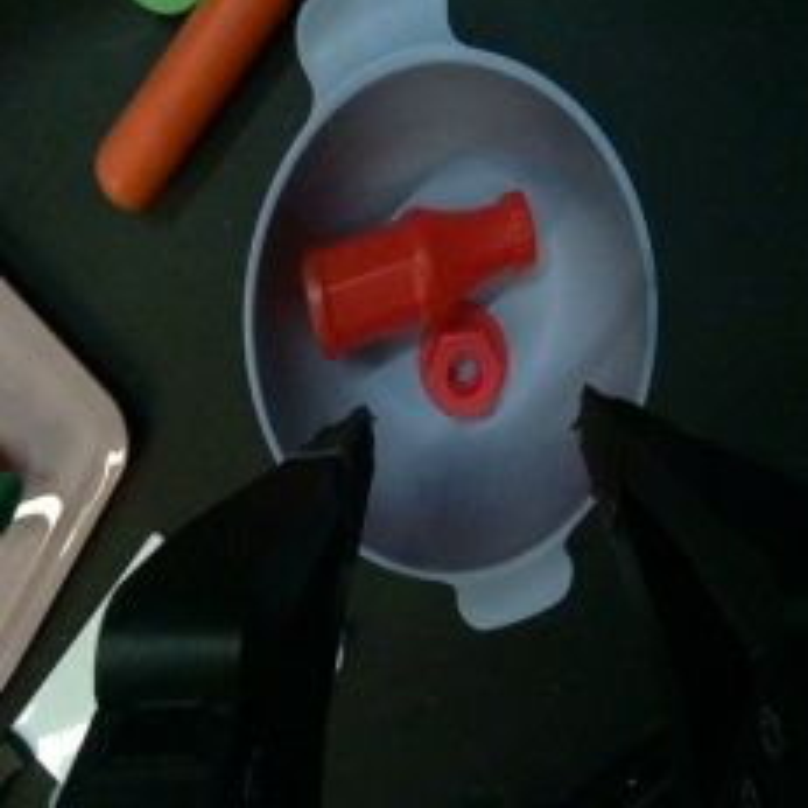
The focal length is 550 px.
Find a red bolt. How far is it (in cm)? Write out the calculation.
Location: (417, 267)
Edge pixels: (309, 306), (533, 227)
Apparent size = √((533 − 309)² + (306 − 227)²) = 238 px
True size ≈ 7.6 cm
Distance = focal length × true size / apparent size = 550 × 7.6 / 238 = 17.6 cm
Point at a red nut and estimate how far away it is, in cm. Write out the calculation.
Location: (463, 362)
Edge pixels: (421, 360), (505, 360)
Apparent size = 505 − 421 = 84 px
True size ≈ 3.0 cm
Distance = focal length × true size / apparent size = 550 × 3.0 / 84 = 19.6 cm
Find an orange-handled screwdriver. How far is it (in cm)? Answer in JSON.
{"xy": [246, 1], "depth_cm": 16.9}
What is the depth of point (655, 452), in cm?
10.5
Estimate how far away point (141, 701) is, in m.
0.070
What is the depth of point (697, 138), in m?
0.204
